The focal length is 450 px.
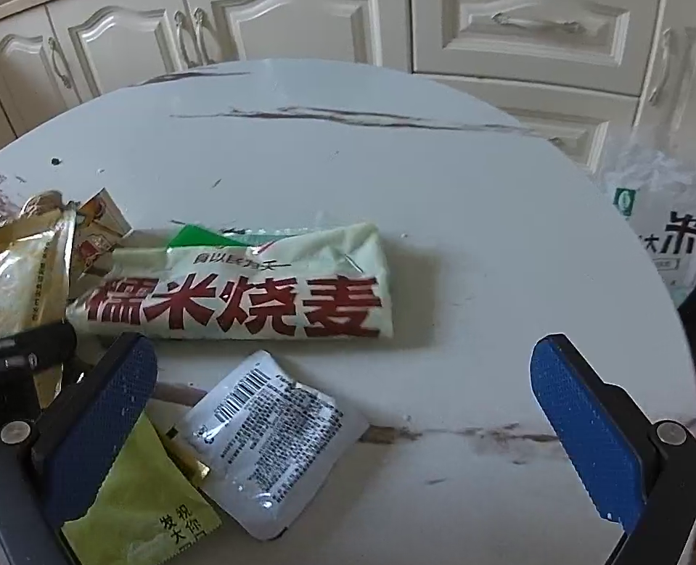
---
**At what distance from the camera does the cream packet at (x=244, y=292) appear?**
Approximately 17.7cm.

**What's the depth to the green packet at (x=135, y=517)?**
12.4cm.

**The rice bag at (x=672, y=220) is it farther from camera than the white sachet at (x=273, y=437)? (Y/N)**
Y

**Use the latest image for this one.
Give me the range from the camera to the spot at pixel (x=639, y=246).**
Maybe 19.5cm.

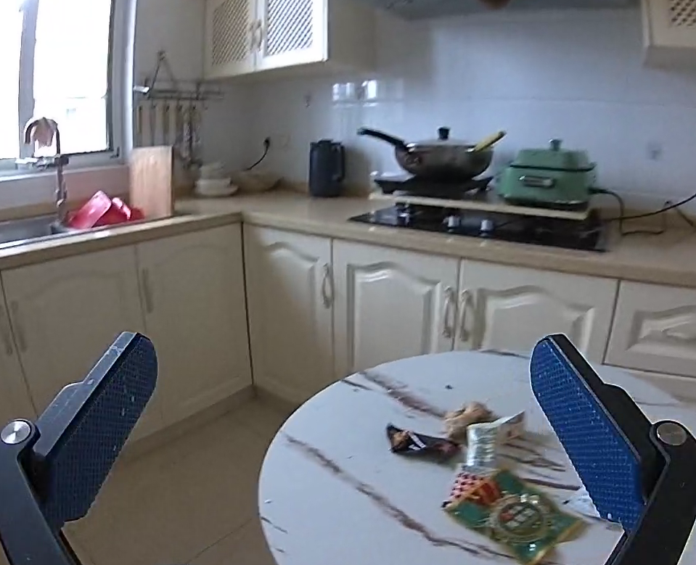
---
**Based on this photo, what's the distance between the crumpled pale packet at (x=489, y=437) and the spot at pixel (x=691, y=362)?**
Close to 71.2cm.

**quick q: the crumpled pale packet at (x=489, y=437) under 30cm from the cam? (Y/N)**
N

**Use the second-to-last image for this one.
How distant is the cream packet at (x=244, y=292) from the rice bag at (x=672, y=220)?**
Around 78.5cm, point to point.

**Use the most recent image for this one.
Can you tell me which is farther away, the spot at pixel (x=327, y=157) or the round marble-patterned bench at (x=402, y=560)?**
The farther one is the spot at pixel (x=327, y=157).

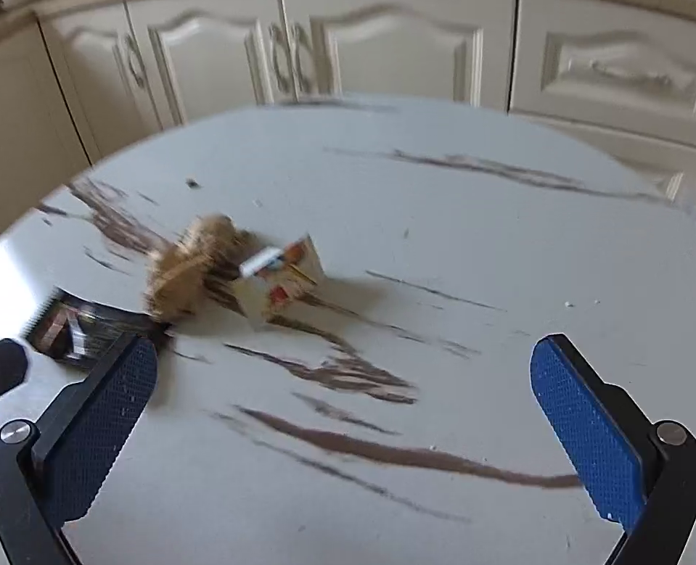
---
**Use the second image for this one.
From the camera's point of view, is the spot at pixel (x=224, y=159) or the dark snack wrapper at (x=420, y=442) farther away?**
It would be the spot at pixel (x=224, y=159).

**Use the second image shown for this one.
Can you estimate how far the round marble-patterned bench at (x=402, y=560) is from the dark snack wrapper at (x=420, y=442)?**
Roughly 16.0cm in a straight line.

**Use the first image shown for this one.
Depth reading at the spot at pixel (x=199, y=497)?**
Estimated at 13.2cm.

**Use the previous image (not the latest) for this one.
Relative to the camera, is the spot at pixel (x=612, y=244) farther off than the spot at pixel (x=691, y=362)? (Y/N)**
Y

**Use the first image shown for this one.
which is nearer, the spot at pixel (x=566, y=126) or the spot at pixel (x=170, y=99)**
The spot at pixel (x=170, y=99) is nearer.

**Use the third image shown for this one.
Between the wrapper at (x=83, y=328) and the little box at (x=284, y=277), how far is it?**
11.4cm

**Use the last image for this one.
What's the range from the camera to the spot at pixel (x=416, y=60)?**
That's 65.7cm.

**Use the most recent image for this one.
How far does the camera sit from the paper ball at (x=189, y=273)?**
Somewhere near 22.4cm.

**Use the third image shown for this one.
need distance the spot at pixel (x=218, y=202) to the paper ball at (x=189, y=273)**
About 8.8cm, straight-line.

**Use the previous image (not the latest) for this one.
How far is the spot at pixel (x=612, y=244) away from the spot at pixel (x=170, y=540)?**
Just about 138.6cm.

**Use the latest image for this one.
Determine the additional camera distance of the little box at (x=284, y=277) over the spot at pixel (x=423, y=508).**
Estimated 6.6cm.

